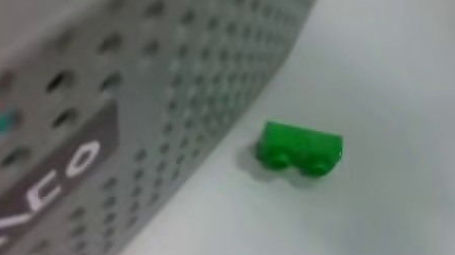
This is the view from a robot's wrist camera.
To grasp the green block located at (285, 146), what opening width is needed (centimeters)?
Roughly 1.6 centimeters.
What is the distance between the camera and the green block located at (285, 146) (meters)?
Roughly 0.238 meters.
